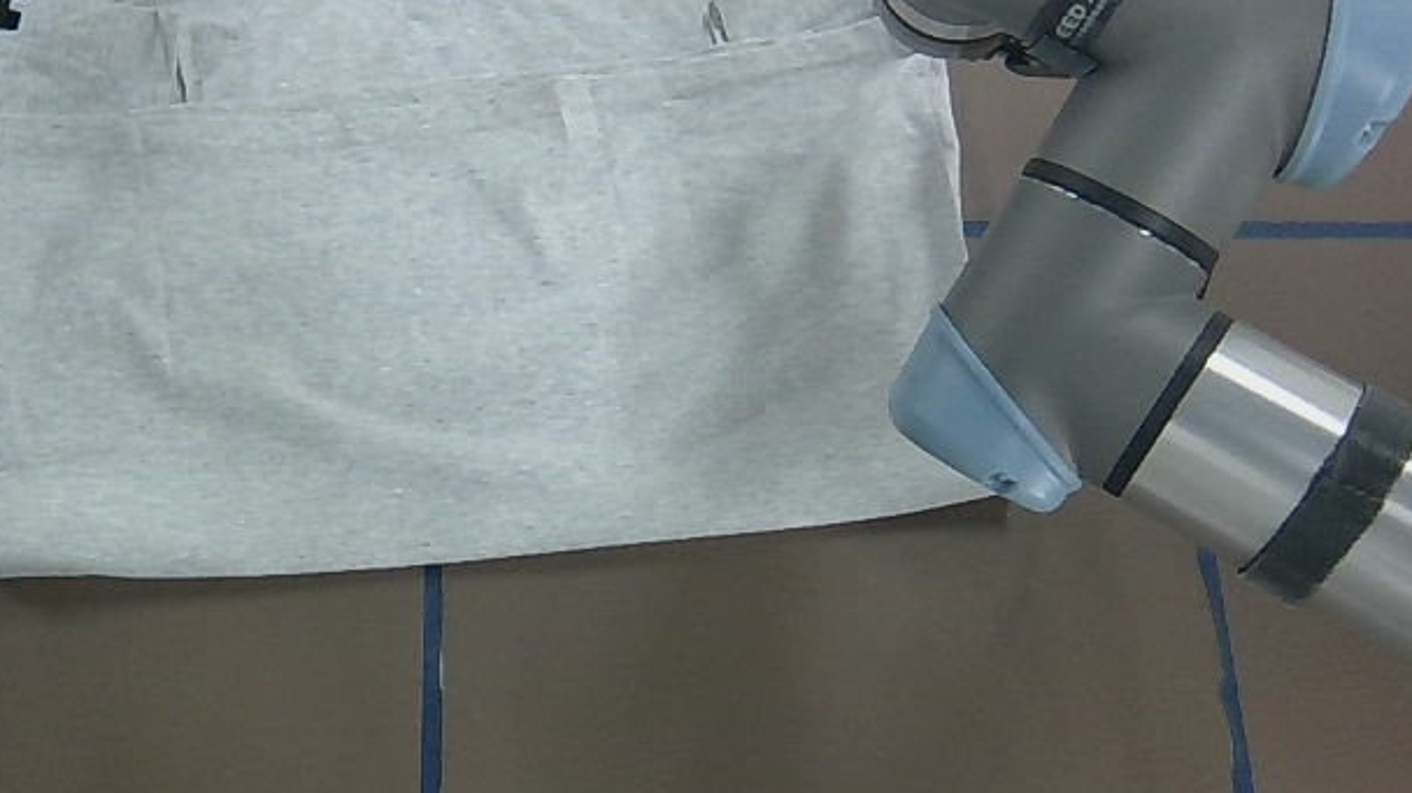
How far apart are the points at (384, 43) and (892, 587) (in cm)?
41.5
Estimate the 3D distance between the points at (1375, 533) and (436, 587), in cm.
43.4
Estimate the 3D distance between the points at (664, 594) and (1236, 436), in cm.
33.3
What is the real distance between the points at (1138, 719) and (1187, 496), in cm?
28.5
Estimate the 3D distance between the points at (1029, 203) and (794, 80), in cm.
35.6
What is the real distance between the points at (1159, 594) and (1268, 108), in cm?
34.8
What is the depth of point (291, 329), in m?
0.87
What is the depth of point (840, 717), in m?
0.81
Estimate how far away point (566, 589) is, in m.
0.83
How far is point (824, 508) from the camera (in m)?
0.83
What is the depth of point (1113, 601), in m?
0.83
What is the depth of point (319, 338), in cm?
86.6
